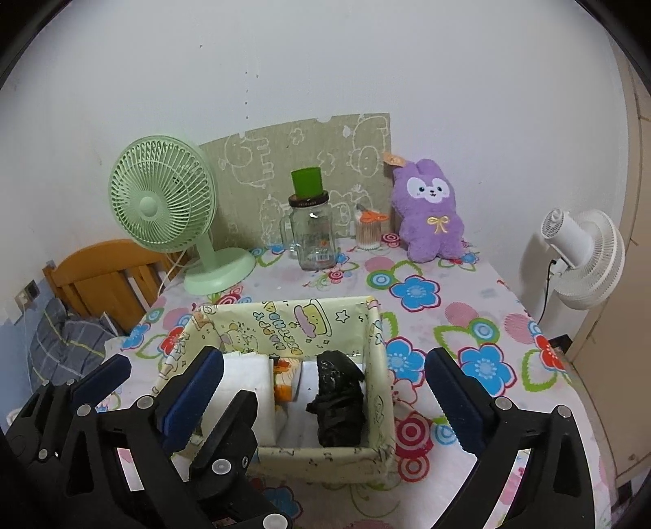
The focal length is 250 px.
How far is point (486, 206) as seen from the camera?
0.528m

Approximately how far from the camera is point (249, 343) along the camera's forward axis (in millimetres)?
271

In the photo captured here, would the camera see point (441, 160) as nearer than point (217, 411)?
No

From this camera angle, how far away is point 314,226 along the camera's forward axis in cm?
42.7

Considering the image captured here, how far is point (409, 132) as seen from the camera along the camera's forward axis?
452mm

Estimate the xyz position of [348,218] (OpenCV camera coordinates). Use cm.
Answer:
(5.6, -14.0, 56.7)

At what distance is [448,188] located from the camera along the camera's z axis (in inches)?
17.20

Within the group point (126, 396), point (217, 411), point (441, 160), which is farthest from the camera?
point (441, 160)

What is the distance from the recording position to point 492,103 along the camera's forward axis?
1.250 feet

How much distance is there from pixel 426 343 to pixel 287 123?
48.6cm

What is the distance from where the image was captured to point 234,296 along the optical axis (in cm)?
44.6

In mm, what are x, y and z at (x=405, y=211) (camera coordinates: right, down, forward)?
(158, -130, 452)

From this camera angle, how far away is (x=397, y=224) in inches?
21.60

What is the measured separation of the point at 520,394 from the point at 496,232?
518 mm

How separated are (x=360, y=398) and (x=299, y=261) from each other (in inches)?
12.07

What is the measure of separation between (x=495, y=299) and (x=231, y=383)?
0.385m

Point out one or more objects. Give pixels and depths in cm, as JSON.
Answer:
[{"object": "purple plush rabbit", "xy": [429, 212], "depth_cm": 42.5}, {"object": "black crumpled bag", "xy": [338, 407], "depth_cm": 20.8}, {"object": "green fan", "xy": [171, 212], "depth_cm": 32.9}, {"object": "orange-and-white packet", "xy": [285, 383], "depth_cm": 22.6}, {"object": "wooden headboard", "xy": [110, 277], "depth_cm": 63.1}, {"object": "pale yellow birthday-print box", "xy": [285, 322], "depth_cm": 25.4}]

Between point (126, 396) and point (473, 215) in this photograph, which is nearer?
point (126, 396)
